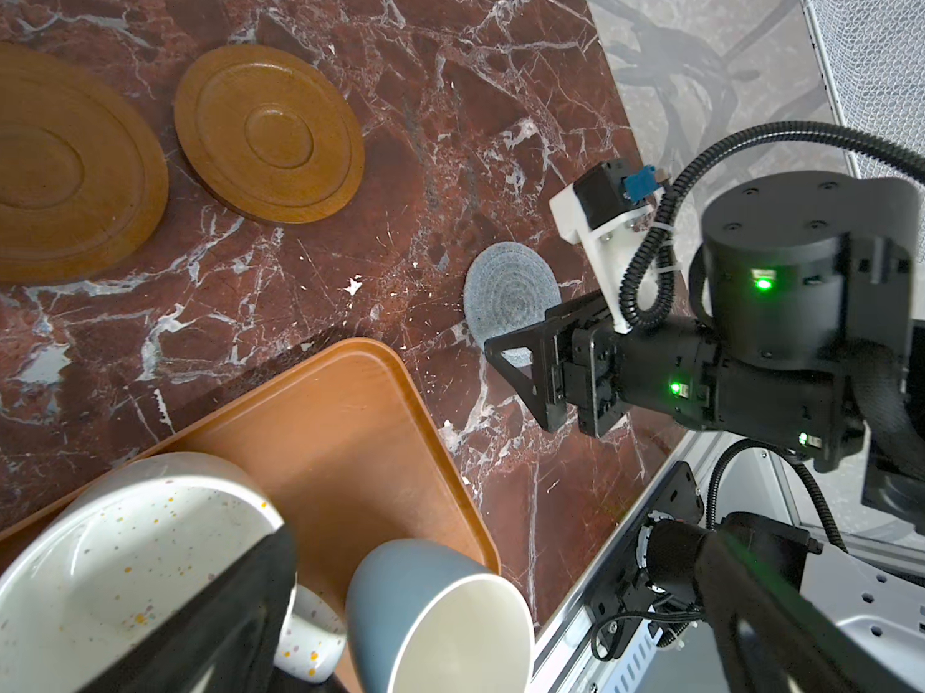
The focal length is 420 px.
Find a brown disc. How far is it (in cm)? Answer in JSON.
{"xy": [34, 183], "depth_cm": 20.6}
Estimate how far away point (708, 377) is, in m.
0.219
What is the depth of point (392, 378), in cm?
30.2
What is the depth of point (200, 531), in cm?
22.5
